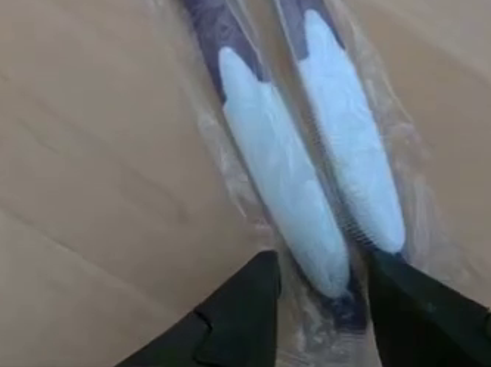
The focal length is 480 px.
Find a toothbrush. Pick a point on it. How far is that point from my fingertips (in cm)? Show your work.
Where the fingertips would meet: pixel (320, 269), depth ≈ 10.9 cm
Toothbrush: pixel (345, 121), depth ≈ 10.5 cm
Forward = object depth - fingertip depth = 10.5 - 10.9 = -0.4 cm
Right of the fingertips ≈ 0.5 cm
Down from the fingertips ≈ -3.3 cm
Total distance = sqrt(forward^2 + right^2 + down^2) = sqrt((-0.4)^2 + 0.5^2 + (-3.3)^2) = 3.4 cm
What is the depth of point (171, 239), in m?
0.103
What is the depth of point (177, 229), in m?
0.104
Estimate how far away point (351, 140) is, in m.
0.104
